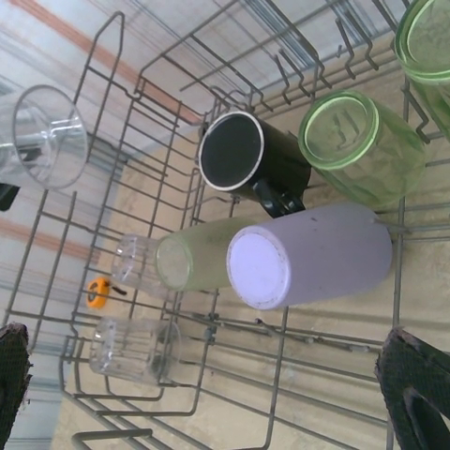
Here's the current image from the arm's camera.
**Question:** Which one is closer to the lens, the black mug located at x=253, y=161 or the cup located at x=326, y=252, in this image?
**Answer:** the cup

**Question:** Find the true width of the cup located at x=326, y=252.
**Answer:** 7 cm

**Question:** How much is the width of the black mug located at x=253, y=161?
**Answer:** 7 cm

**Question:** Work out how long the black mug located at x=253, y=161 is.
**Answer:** 12 cm

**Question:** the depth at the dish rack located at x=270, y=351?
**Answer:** 42 cm

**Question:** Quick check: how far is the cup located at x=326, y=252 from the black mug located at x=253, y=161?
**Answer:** 12 cm

